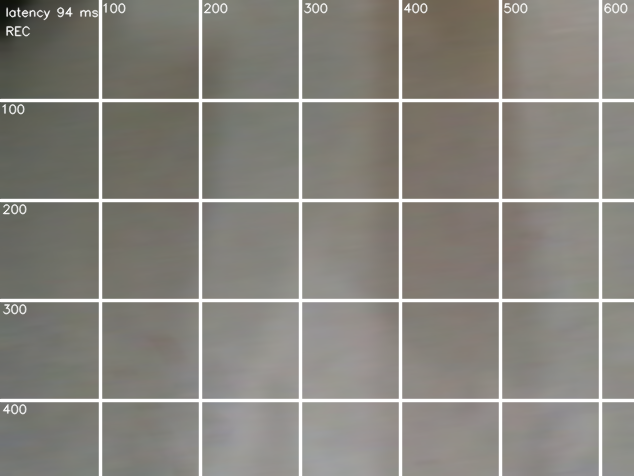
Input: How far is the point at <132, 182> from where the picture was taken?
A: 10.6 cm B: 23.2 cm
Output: A
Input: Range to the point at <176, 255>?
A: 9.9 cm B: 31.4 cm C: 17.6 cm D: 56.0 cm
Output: A
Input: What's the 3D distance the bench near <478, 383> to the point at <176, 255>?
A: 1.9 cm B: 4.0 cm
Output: B
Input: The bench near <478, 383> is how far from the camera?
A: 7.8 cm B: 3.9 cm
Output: A
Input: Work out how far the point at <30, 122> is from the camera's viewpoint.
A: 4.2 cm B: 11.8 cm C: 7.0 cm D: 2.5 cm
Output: B
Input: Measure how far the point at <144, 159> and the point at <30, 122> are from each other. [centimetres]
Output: 2.2 cm.
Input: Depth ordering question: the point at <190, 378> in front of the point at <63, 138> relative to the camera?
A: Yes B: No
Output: A
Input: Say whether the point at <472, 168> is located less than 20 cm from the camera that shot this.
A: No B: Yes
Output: B
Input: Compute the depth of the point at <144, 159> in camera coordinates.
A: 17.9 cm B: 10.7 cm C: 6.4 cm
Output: B
